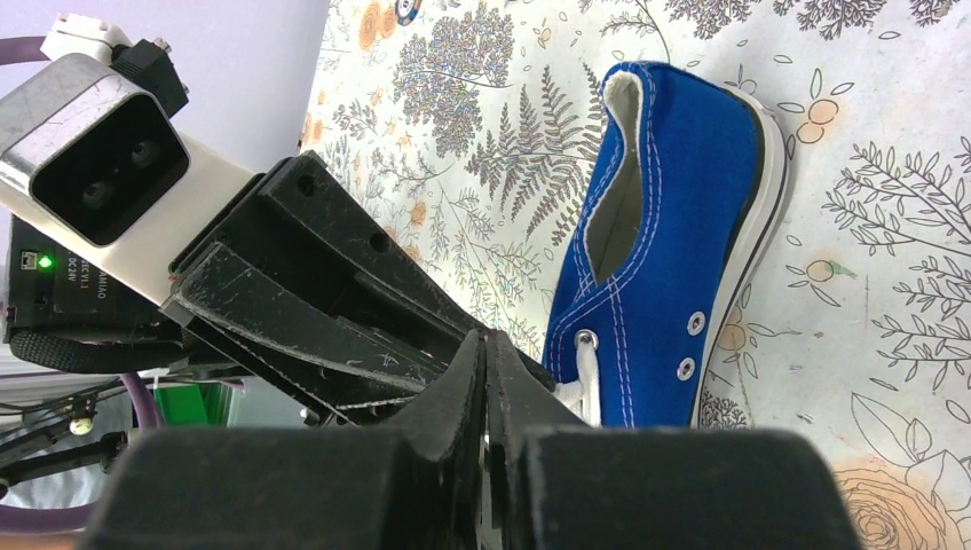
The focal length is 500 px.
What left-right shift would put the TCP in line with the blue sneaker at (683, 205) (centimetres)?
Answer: 6.4 cm to the right.
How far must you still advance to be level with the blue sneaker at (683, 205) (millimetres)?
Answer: 41 mm.
